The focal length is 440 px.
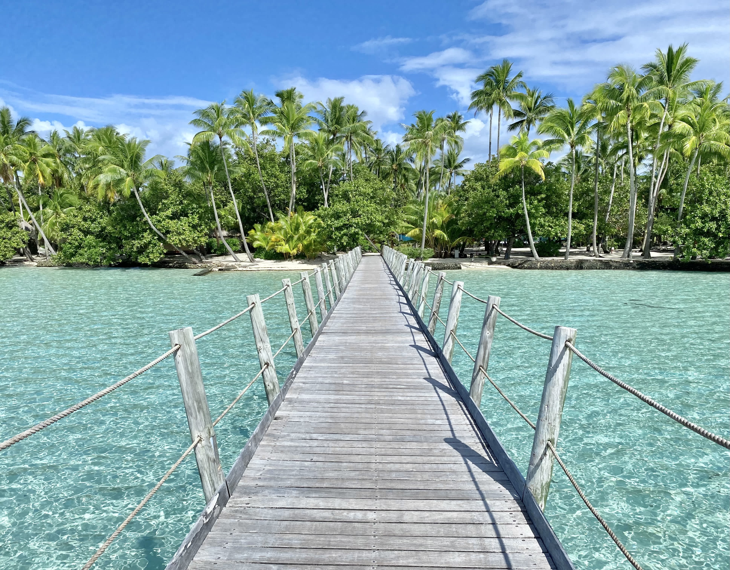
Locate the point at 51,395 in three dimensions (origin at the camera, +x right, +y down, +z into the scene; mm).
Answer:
(-5456, 1930, 7586)

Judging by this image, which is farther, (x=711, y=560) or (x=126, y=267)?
(x=126, y=267)

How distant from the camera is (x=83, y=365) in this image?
9.16 meters

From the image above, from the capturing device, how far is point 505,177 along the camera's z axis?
32.0 meters

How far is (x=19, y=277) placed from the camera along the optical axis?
27094 millimetres

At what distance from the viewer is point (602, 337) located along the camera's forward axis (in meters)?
11.1

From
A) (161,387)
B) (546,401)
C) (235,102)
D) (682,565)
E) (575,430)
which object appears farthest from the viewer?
(235,102)

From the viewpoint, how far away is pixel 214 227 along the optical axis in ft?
118

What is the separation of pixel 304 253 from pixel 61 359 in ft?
81.3

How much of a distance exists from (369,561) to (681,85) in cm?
3419

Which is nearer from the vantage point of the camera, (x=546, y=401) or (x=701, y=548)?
(x=546, y=401)

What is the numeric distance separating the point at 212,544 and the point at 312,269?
29.0 m

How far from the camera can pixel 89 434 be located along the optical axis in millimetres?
6164

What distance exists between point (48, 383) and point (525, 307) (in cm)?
1337

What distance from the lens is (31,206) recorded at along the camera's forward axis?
132 ft

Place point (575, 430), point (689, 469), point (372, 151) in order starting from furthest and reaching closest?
point (372, 151), point (575, 430), point (689, 469)

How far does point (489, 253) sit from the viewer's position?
36.8 meters

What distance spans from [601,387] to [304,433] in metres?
5.83

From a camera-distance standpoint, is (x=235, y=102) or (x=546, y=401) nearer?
(x=546, y=401)

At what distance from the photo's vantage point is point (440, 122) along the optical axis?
32375 millimetres

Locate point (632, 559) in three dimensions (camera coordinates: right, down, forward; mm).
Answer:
(1273, 1305, 2072)

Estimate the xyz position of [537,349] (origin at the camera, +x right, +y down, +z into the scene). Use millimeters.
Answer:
(3961, 1474, 10016)

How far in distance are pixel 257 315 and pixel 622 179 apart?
46302mm
